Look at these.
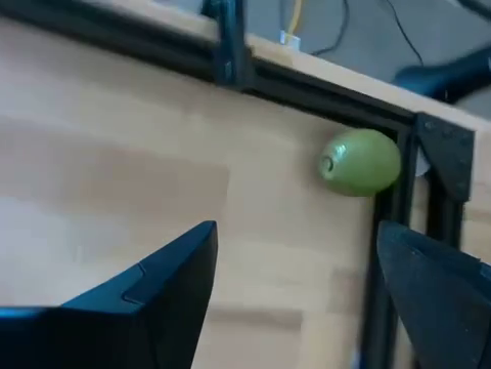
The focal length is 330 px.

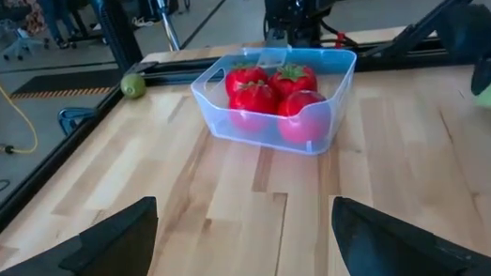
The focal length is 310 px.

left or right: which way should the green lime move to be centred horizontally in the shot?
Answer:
right
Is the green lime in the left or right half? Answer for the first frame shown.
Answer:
right
